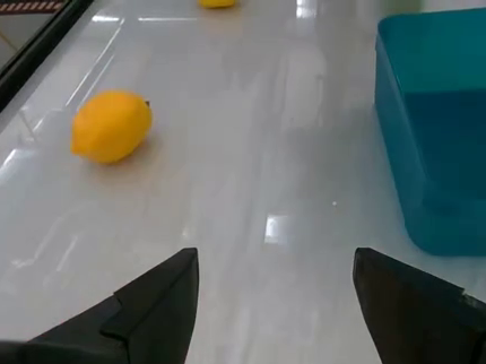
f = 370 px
Operator: From this photo, how wide is the yellow fruit?
Options: 5.6 centimetres | 9.7 centimetres
Robot: 5.6 centimetres
Operator: How far away does the yellow fruit sit from the point where this was shot?
Options: 13.2 centimetres | 60.7 centimetres | 28.3 centimetres
Robot: 28.3 centimetres
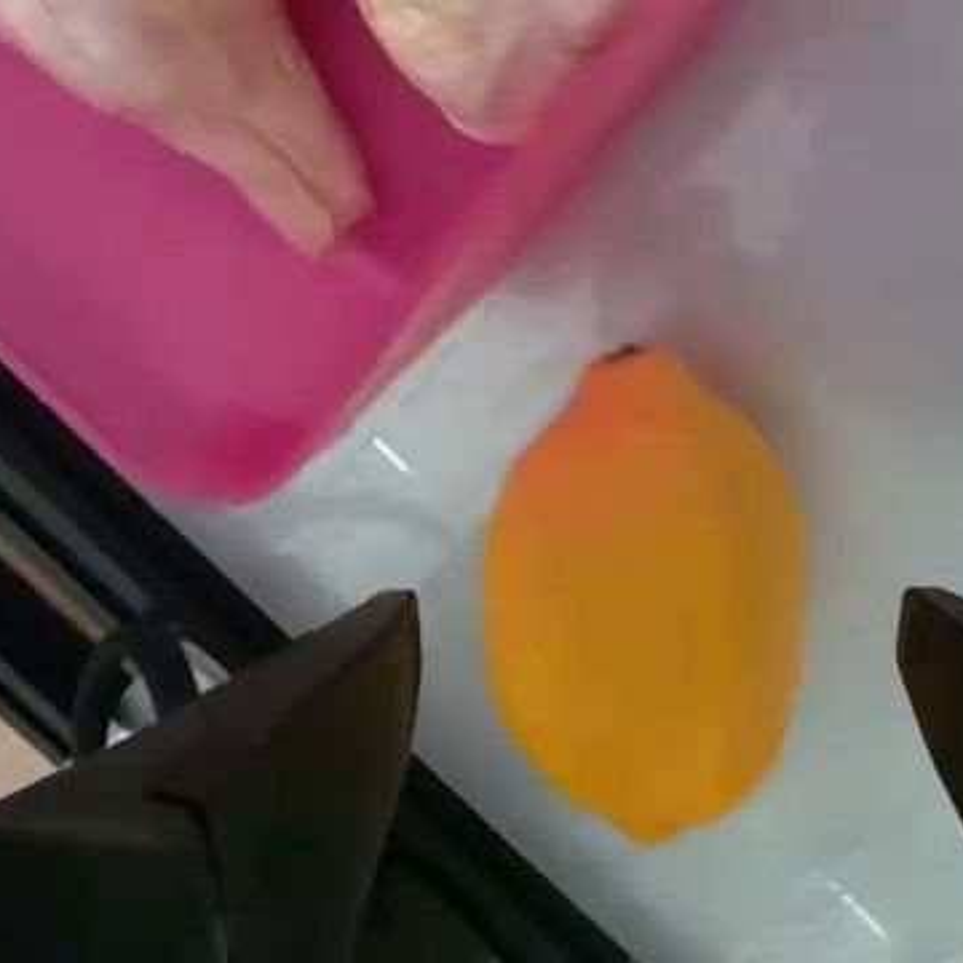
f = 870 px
Operator: From this photo, how wide is the yellow-orange fruit?
Options: 4.7 centimetres | 2.9 centimetres
Robot: 4.7 centimetres
Operator: How far away does the yellow-orange fruit sit from the point where this was shot?
Options: 17.5 centimetres | 11.5 centimetres
Robot: 11.5 centimetres
